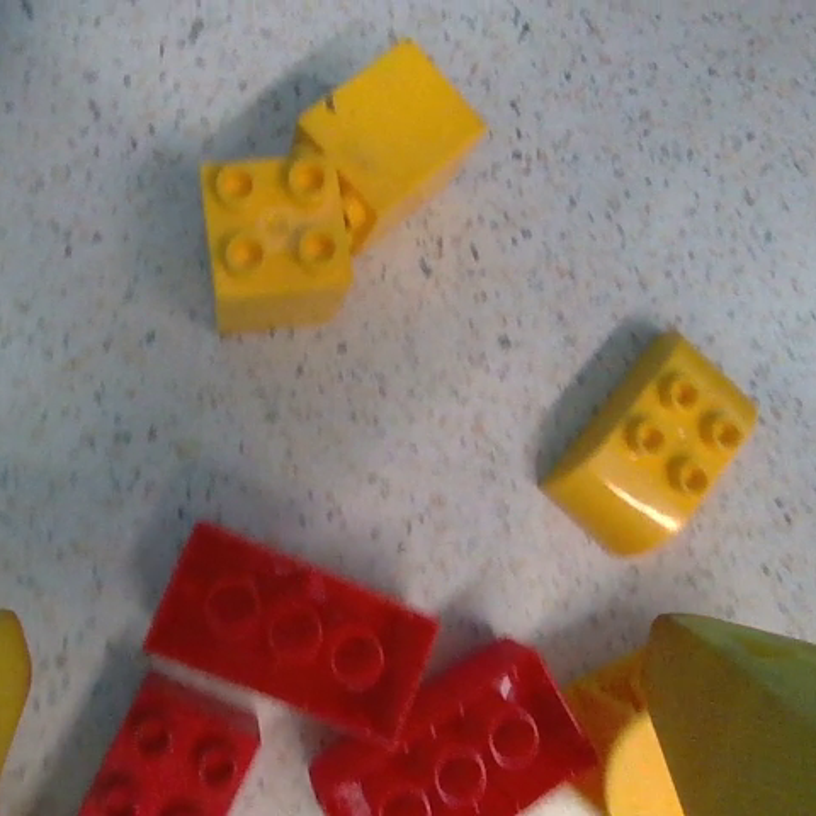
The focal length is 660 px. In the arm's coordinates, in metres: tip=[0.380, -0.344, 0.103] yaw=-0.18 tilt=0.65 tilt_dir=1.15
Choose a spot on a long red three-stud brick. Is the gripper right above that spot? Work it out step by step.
Long red three-stud brick: at (289, 626)
Going straight down, the gripper lands at: (286, 594)
Error right in the image ≈ 0.001 m
Error up in the image ≈ -0.007 m
Image right, in the arm's axes = (cos(yaw), sin(yaw)) = (cos(-0.18), sin(-0.18)) = (0.984, -0.179)
Image up, in the arm's axes = (-sin(yaw), cos(yaw)) = (0.179, 0.984)
Move = error right × image right + error up × image up = 0.001 × (0.984, -0.179) + (-0.007) × (0.179, 0.984) = (0.000, -0.007) m
New position = tip + move = (0.380, -0.344) + (0.000, -0.007) = (0.380, -0.351) m
Length of the move = √(0.000² + (-0.007)²) = 0.007 m
Lined up (within 0.02 m)? 0.007 < 0.02, so yes
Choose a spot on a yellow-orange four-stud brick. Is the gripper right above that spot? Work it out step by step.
Yellow-orange four-stud brick: at (279, 242)
Going straight down, the gripper lands at: (286, 594)
Error right in the image ≈ -0.004 m
Error up in the image ≈ 0.080 m
Image right, in the arm's axes = (cos(yaw), sin(yaw)) = (cos(-0.18), sin(-0.18)) = (0.984, -0.179)
Image up, in the arm's axes = (-sin(yaw), cos(yaw)) = (0.179, 0.984)
Move = error right × image right + error up × image up = -0.004 × (0.984, -0.179) + 0.080 × (0.179, 0.984) = (0.010, 0.079) m
New position = tip + move = (0.380, -0.344) + (0.010, 0.079) = (0.390, -0.265) m
Length of the move = √(0.010² + 0.079²) = 0.080 m
Lined up (within 0.02 m)? 0.080 ≥ 0.02, so no
